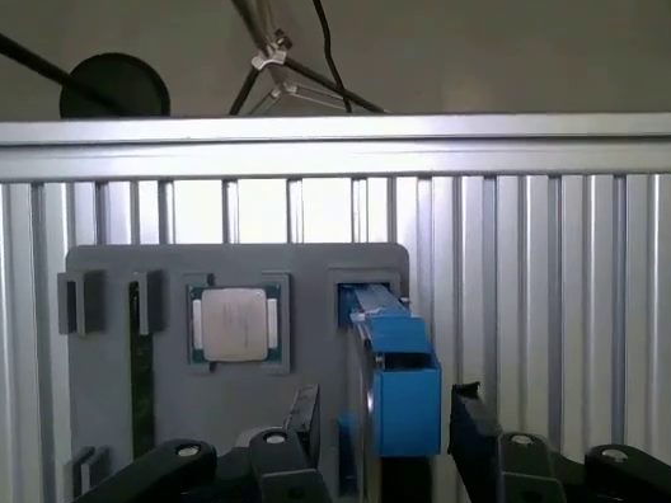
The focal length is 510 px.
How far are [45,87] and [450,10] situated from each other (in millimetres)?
905

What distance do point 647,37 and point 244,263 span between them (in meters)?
1.19

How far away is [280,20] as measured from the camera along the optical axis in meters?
1.10

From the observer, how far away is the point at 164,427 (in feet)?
0.98

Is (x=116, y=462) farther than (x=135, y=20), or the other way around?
(x=135, y=20)

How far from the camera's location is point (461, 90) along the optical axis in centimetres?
109.2

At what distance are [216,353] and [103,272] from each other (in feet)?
0.27

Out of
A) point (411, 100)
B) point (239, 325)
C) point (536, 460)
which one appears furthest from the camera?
point (411, 100)

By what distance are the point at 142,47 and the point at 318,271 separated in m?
1.01

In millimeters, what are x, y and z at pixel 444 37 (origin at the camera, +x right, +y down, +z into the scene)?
(239, -471, 1095)

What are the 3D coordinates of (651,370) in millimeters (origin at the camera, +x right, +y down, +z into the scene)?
(196, 74, 307)

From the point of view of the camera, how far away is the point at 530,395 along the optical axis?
12.05 inches

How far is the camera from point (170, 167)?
30.6 centimetres

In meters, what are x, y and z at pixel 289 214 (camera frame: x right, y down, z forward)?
(-0.028, -0.023, 0.309)

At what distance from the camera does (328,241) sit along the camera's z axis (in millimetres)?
308

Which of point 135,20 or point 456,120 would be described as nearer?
point 456,120

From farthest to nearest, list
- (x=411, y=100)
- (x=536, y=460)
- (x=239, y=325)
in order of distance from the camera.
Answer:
1. (x=411, y=100)
2. (x=239, y=325)
3. (x=536, y=460)

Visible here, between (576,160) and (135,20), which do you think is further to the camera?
(135,20)

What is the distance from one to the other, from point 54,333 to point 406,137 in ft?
0.81

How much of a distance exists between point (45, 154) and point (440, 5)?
101.2cm

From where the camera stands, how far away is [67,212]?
0.31 metres

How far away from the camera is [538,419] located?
30.6cm

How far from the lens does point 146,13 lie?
3.610ft
